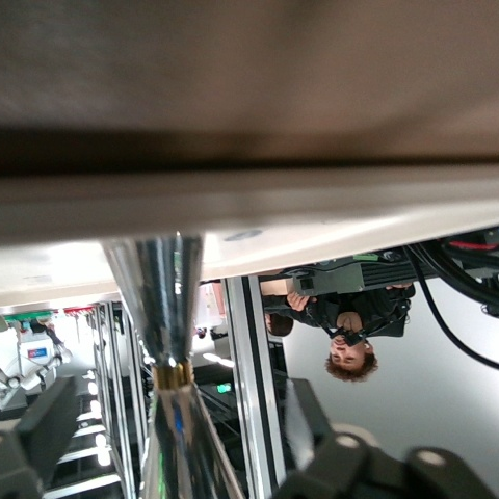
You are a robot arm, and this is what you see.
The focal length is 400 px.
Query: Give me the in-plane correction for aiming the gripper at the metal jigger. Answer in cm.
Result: Translate 0.3 centimetres left and 6.3 centimetres up.
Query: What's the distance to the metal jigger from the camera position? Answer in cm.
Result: Roughly 10.4 centimetres from the viewpoint.
